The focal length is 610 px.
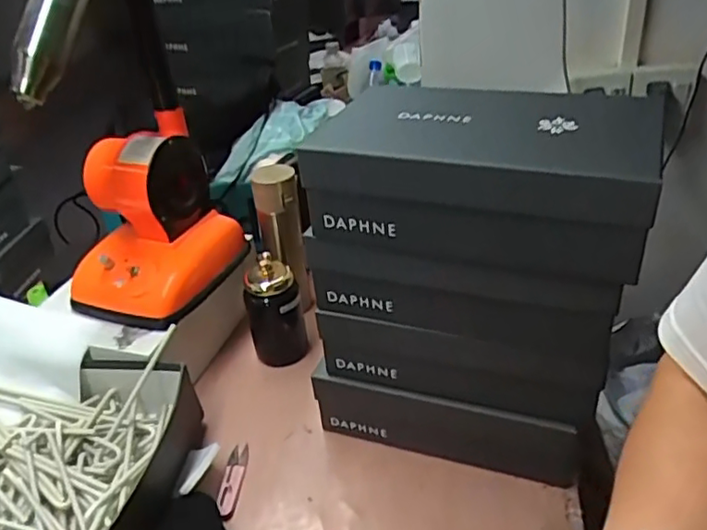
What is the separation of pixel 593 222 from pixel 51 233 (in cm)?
101.6

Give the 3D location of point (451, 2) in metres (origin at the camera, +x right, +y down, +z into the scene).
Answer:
(0.133, -0.357, 0.834)

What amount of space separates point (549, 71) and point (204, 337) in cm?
61.4

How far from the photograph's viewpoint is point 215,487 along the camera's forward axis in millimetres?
701

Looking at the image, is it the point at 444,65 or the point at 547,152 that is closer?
the point at 547,152

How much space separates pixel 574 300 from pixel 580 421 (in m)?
0.17

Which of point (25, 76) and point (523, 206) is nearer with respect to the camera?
point (523, 206)

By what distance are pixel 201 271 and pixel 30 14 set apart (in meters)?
0.37

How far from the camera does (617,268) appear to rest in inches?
19.19

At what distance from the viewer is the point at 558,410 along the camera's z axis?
0.62 m

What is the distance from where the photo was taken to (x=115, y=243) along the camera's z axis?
2.733 feet

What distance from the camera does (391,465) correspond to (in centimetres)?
72.2

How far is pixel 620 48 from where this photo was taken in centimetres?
86.8

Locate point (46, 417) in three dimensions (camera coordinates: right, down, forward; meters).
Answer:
(-0.370, 0.185, 0.740)

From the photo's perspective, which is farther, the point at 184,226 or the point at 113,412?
the point at 184,226

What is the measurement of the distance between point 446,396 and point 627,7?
1.943 feet

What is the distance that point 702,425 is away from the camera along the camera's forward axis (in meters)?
0.36

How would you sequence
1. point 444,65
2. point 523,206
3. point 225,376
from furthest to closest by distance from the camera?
point 225,376 > point 444,65 > point 523,206

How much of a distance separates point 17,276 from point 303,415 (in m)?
0.73

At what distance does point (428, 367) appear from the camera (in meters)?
0.66

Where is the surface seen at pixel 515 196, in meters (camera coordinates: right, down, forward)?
(0.130, -0.055, 0.492)

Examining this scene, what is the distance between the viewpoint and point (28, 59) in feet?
2.01

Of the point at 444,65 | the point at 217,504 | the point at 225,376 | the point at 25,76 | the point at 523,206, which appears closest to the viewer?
the point at 523,206
